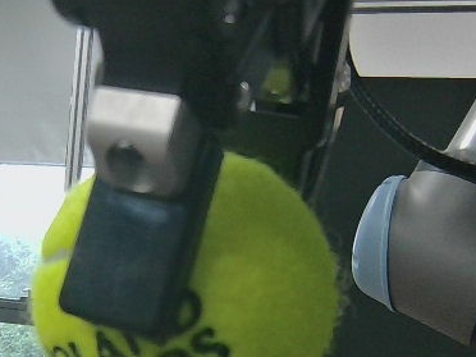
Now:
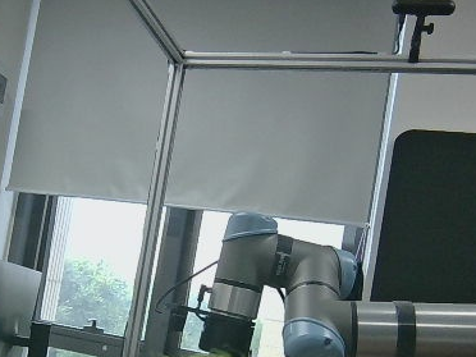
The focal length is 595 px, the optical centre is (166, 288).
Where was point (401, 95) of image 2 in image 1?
hidden
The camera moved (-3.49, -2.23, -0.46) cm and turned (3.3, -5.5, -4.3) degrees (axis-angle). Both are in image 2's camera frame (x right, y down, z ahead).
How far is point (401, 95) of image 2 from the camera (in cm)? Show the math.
Same point in image 1: hidden, so can't triangulate
Depth by eye ≈ 239.2 cm
